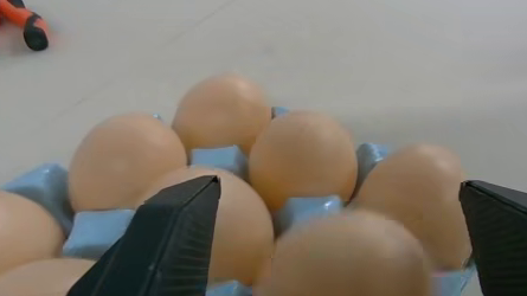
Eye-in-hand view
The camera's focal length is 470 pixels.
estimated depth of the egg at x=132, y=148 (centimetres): 16.8
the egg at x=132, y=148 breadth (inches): 1.7
